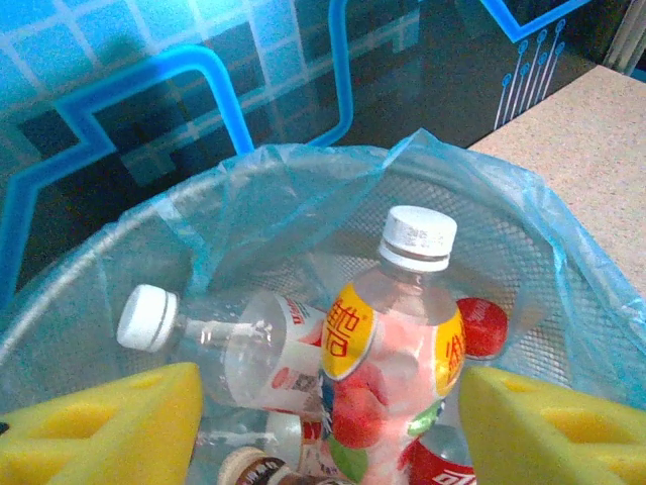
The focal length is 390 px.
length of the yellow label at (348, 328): 0.039 m
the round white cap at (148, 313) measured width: 0.025 m
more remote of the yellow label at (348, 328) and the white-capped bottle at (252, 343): the white-capped bottle
